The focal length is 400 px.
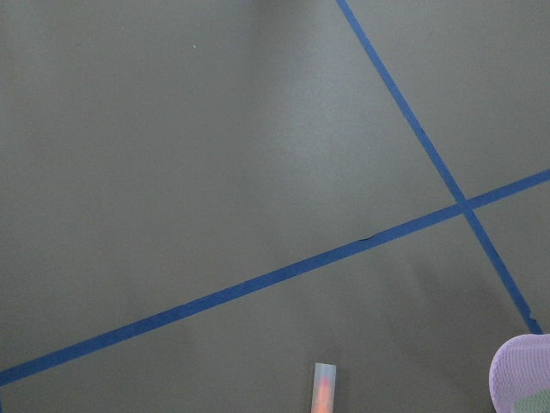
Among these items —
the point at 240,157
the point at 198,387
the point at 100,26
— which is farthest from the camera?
the point at 100,26

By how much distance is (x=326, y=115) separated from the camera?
38.5cm

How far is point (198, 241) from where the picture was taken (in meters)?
0.33

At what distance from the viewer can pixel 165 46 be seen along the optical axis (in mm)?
402

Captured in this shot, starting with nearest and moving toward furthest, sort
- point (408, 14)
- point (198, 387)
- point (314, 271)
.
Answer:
point (198, 387) < point (314, 271) < point (408, 14)

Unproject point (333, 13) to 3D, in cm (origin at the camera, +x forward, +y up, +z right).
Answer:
(43.1, 21.1, 6.4)

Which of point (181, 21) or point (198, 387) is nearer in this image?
point (198, 387)

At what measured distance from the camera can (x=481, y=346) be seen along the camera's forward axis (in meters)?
0.32

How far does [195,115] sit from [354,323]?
233mm

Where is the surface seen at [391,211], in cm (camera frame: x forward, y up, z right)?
(35.4, -0.3, 10.3)

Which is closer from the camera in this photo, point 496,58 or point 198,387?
point 198,387

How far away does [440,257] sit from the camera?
0.34 m

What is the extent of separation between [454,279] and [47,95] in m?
0.40

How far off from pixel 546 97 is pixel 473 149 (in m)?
0.11

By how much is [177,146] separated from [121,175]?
0.06 meters

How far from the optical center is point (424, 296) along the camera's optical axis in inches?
12.98

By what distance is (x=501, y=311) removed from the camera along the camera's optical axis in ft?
1.08

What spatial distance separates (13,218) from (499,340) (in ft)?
1.35

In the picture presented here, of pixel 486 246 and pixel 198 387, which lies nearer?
pixel 198 387

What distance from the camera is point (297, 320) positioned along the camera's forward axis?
316 mm

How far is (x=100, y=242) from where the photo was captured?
32.9cm

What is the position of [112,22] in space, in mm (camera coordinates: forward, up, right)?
(408, 190, -167)

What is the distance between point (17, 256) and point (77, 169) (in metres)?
0.09
